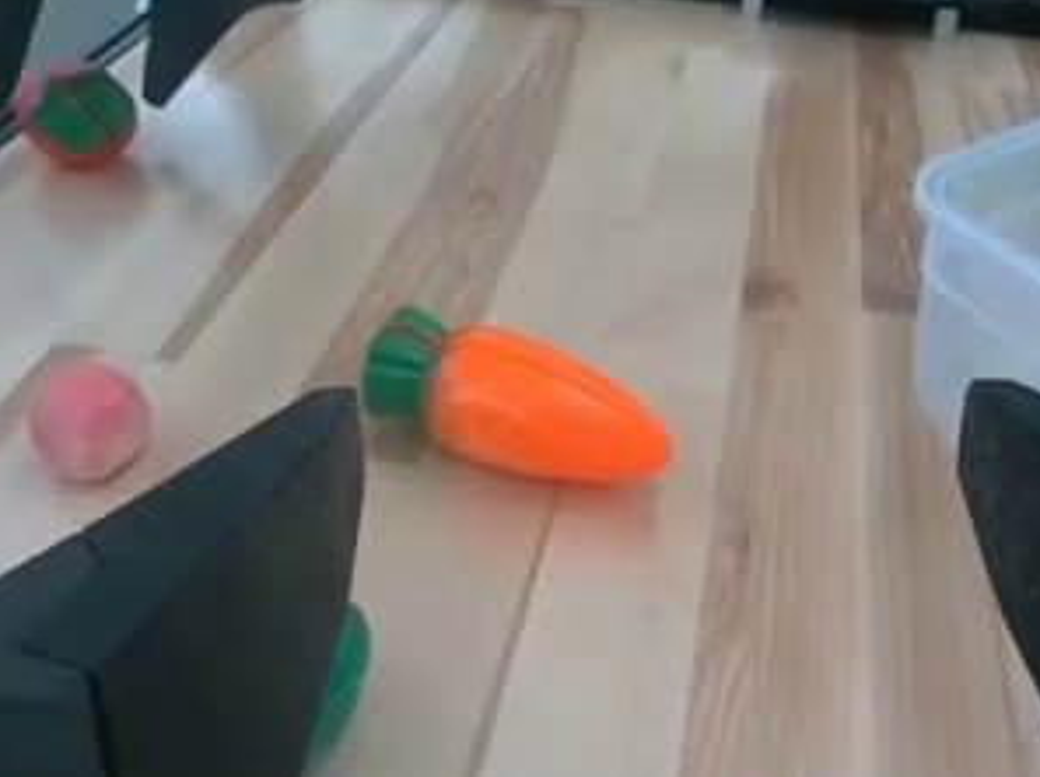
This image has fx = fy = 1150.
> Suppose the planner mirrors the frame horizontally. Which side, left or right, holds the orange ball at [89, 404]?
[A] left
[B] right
B
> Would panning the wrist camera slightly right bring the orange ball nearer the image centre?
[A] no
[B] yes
A
